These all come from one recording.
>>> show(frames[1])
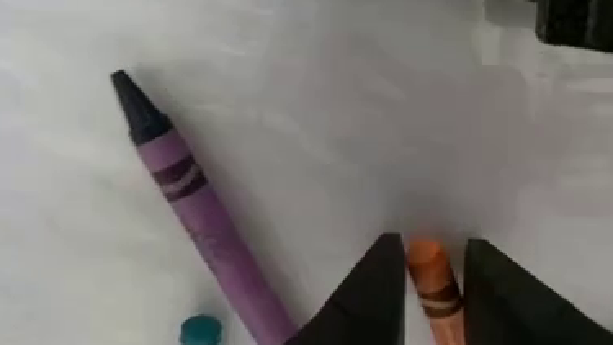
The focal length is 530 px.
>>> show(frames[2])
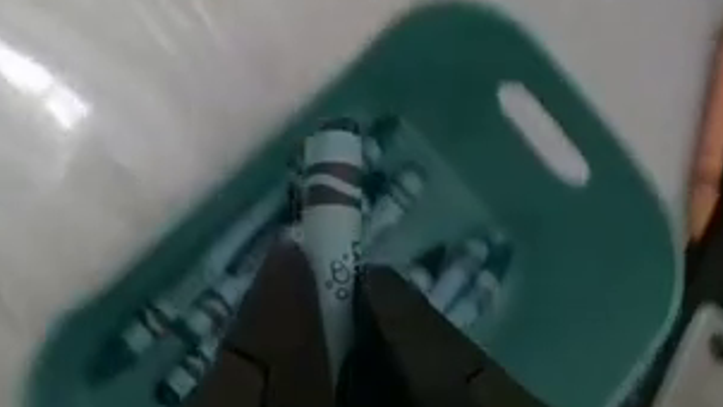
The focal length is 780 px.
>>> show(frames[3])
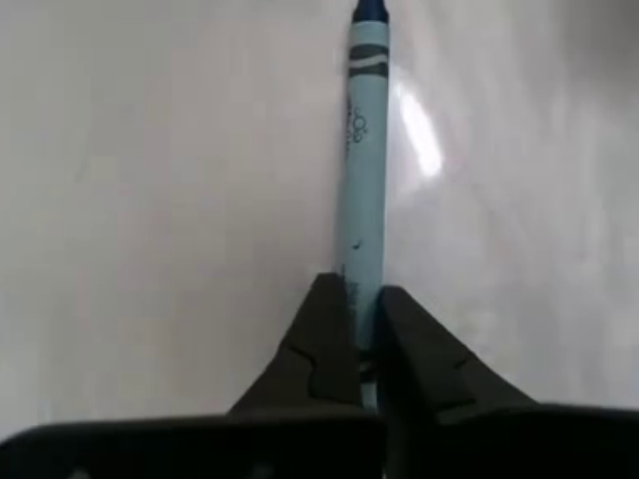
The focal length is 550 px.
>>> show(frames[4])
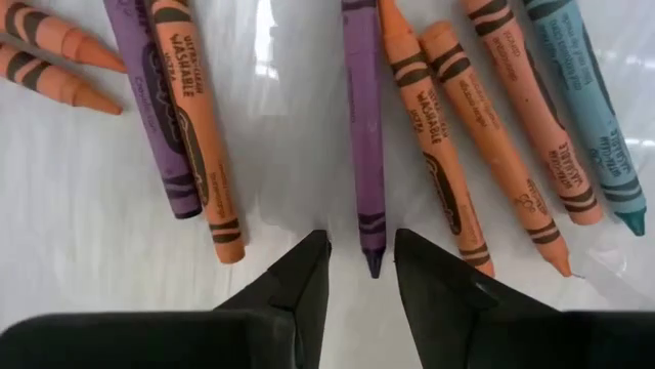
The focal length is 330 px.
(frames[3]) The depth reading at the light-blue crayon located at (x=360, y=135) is 111mm.
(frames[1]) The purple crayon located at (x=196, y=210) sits 92mm from the camera.
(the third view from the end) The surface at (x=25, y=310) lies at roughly 199mm from the camera.
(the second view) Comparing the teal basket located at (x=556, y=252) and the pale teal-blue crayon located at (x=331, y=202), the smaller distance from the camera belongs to the pale teal-blue crayon.
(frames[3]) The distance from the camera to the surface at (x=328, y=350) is 76mm.
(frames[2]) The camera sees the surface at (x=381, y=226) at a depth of 227mm.
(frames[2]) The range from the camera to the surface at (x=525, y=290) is 245mm.
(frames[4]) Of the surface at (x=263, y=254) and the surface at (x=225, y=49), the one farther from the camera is the surface at (x=263, y=254).
